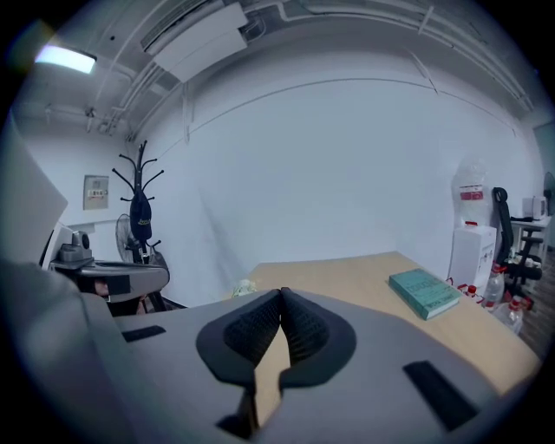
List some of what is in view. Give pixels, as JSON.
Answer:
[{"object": "coat rack", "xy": [140, 204]}, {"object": "book", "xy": [424, 293]}, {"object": "water dispenser", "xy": [468, 228]}]

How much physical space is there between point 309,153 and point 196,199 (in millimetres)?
1157

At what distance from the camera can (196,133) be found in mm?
1159

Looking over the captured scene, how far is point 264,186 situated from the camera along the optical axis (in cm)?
101.2

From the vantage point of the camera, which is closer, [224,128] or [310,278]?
[310,278]

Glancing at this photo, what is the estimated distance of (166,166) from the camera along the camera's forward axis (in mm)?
1342

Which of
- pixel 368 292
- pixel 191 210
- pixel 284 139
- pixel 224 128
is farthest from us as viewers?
pixel 191 210

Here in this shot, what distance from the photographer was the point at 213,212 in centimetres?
117.4

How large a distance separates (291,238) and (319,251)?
8.97 inches

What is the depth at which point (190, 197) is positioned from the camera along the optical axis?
124.9 cm

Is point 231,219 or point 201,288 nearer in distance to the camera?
point 231,219

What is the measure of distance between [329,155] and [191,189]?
1.366 m

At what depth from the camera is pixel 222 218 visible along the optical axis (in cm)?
115.3

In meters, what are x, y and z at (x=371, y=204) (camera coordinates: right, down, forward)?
(0.636, -0.133, 0.810)

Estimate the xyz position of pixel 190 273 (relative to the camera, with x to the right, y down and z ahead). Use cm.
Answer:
(-110.8, 62.2, 139.4)

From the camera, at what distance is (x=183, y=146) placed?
1229 millimetres

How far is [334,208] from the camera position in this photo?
885mm

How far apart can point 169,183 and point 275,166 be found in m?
1.406
